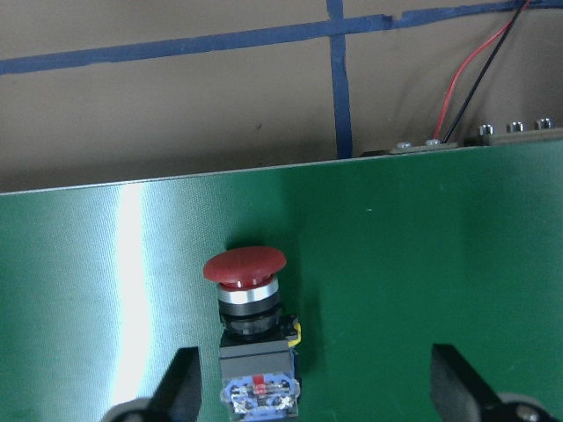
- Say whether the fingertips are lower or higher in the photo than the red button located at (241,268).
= lower
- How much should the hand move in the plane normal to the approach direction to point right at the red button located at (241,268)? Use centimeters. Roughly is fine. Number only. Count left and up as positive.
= (3, 3)
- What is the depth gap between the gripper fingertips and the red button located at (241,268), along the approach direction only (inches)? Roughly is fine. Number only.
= 1
